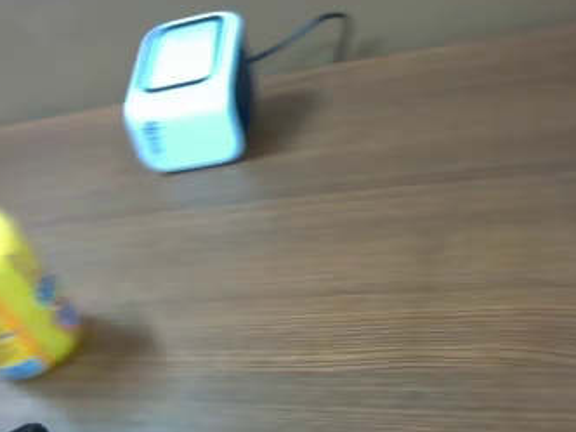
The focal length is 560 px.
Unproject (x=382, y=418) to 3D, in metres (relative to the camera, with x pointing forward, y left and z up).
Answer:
(0.242, -0.042, -0.090)

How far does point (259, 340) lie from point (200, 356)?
34 mm

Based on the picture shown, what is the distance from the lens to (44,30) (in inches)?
25.58

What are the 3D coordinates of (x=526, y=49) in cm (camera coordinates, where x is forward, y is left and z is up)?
(48.7, -21.0, 14.6)

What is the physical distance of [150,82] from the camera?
1.562 ft

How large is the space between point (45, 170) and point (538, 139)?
45.2 centimetres

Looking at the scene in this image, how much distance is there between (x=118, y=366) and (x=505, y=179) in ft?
0.849

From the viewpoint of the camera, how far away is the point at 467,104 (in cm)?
43.9

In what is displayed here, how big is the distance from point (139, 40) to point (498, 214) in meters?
0.460

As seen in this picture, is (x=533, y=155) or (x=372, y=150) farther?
(x=372, y=150)

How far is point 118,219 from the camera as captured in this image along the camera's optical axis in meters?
0.452

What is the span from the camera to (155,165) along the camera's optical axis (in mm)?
484

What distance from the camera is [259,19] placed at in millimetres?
591

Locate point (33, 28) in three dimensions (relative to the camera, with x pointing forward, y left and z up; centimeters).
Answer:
(65.3, 27.9, 20.7)

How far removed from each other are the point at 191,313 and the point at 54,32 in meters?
0.452

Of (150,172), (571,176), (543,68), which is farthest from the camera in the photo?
(150,172)

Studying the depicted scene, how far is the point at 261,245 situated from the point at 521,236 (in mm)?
161

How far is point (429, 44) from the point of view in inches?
22.30

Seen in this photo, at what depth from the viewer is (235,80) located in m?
0.463

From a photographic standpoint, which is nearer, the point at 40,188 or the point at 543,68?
the point at 543,68

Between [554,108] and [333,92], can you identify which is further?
[333,92]

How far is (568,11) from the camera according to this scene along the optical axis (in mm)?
518

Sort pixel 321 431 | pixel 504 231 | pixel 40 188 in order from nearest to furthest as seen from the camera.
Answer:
pixel 321 431 < pixel 504 231 < pixel 40 188
